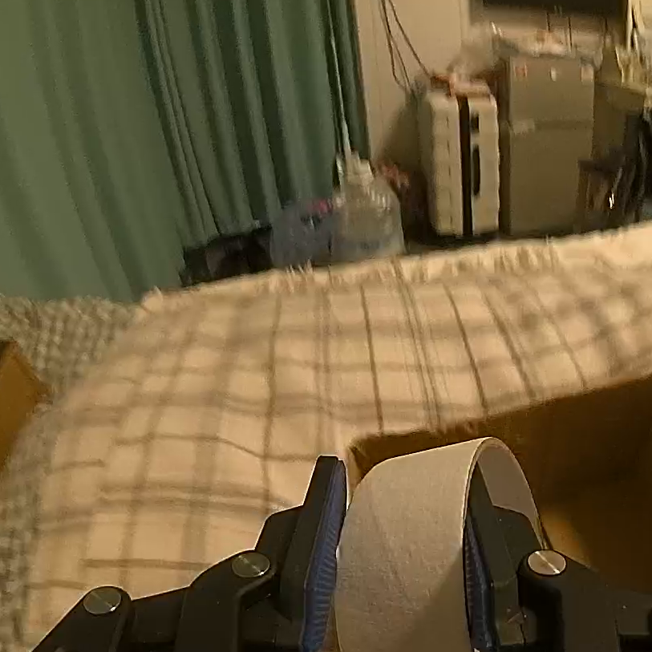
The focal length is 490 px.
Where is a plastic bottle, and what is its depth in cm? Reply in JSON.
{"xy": [370, 229], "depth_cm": 168.3}
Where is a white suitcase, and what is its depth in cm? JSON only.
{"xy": [459, 124], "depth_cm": 172.3}
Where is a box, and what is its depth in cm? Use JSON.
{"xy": [610, 461], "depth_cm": 32.6}
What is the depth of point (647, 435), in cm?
31.6
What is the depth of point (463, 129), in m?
1.74
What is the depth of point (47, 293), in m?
0.97
